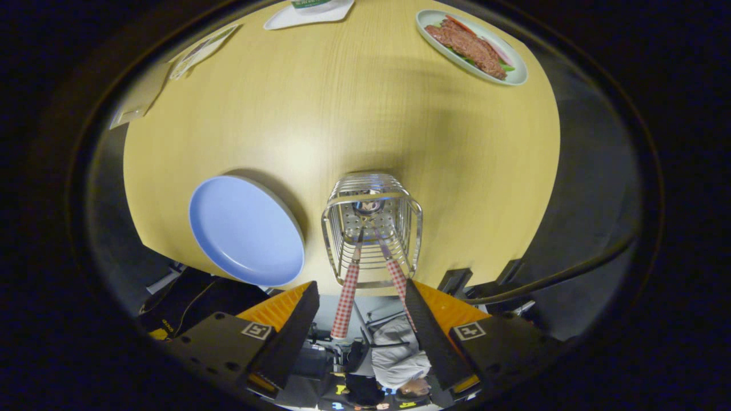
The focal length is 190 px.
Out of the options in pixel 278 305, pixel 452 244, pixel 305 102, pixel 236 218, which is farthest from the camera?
pixel 452 244

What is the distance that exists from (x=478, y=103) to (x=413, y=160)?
14.6cm

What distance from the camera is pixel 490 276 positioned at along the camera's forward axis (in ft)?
1.077

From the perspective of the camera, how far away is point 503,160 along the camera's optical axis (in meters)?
0.221

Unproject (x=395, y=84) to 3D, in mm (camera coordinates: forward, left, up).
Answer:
(174, -32, 179)

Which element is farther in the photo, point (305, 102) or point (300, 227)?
point (300, 227)

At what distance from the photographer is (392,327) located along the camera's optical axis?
1.037 meters

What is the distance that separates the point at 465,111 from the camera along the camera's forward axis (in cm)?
19.1

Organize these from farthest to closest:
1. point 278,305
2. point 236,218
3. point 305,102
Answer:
point 236,218 > point 305,102 > point 278,305

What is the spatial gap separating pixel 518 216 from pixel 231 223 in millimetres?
489

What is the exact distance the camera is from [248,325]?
60 millimetres

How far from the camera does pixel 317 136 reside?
19.7 cm

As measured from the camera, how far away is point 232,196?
0.210m

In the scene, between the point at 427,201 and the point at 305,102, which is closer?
the point at 305,102

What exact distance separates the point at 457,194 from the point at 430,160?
0.068 meters

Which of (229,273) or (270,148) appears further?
(229,273)

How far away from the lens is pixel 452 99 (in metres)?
0.183

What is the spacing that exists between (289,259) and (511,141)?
409 mm

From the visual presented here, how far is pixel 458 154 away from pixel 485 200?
95 millimetres

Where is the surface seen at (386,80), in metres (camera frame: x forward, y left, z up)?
(0.171, -0.021, 0.184)

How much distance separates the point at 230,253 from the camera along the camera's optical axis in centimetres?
25.3

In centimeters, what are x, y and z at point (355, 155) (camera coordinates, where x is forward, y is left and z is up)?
(21.3, 1.7, 7.8)

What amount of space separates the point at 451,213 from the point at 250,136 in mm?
302
